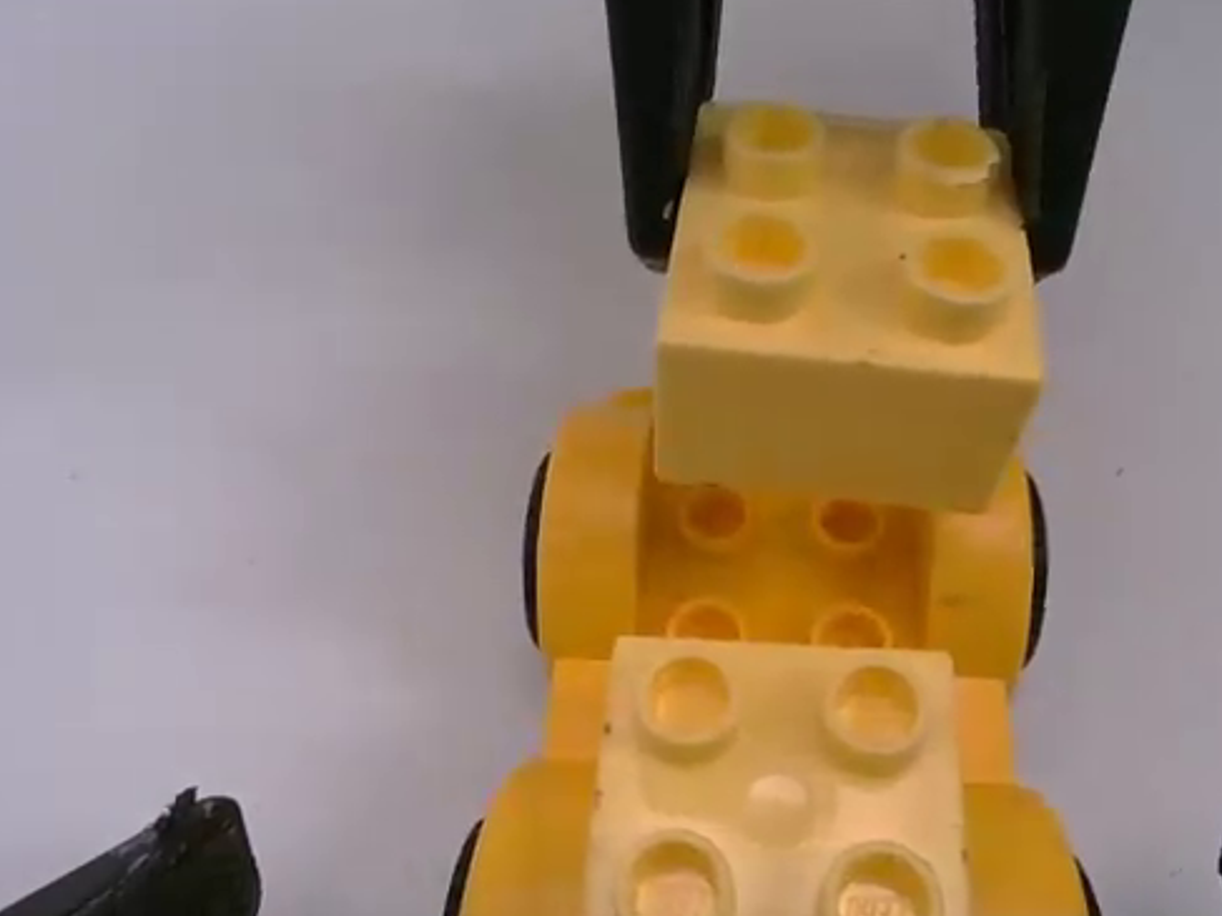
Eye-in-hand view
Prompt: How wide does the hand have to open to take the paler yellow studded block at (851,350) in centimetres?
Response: 3 centimeters

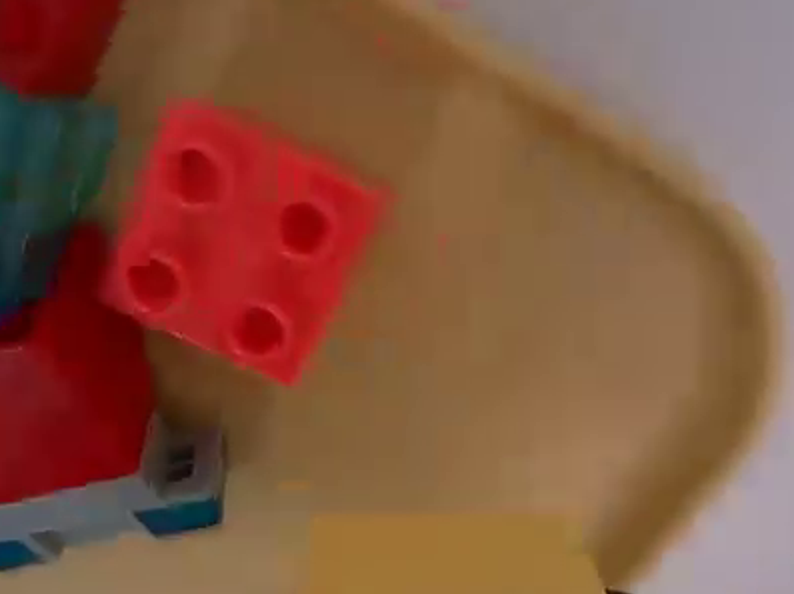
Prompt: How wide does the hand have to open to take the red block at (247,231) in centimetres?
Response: 3 centimeters

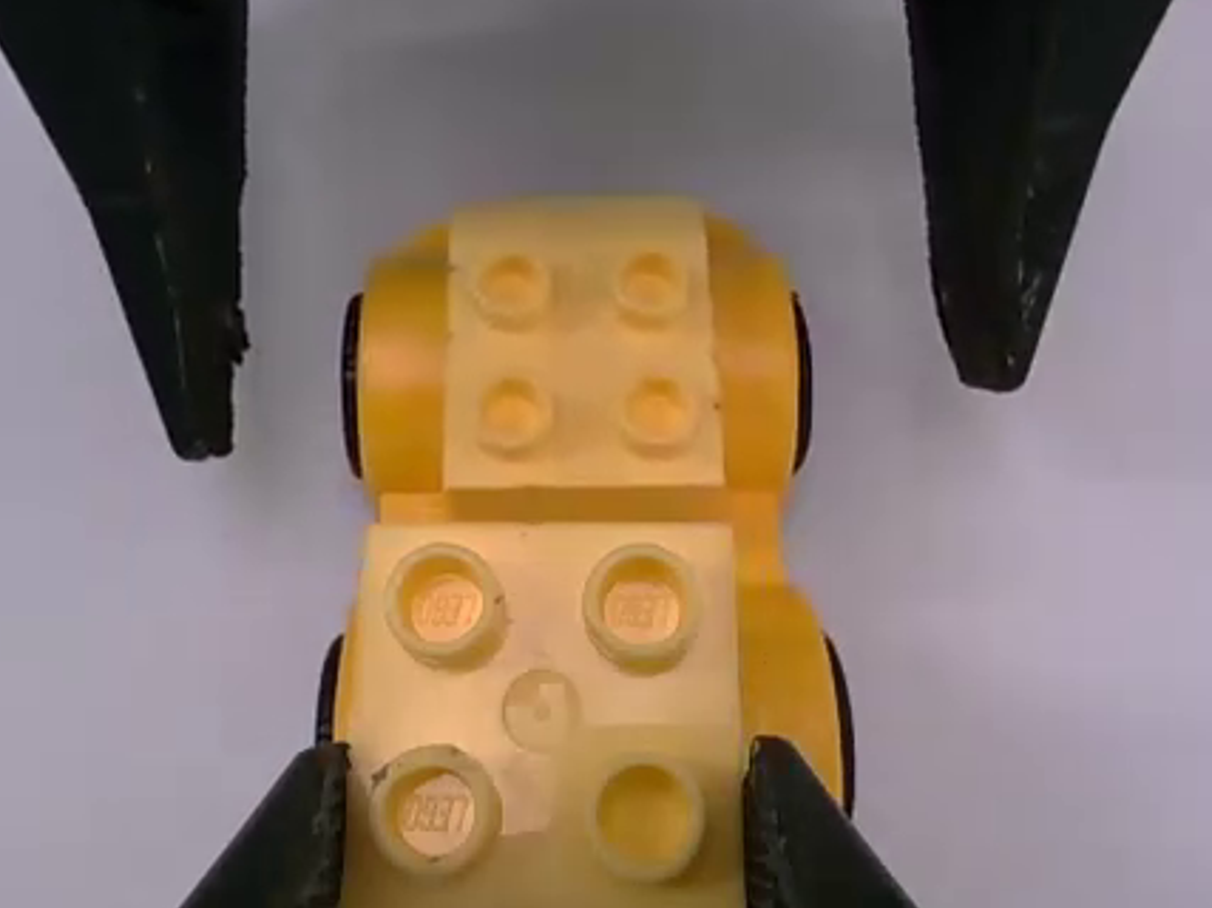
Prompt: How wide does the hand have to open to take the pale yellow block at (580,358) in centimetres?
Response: 3 centimeters

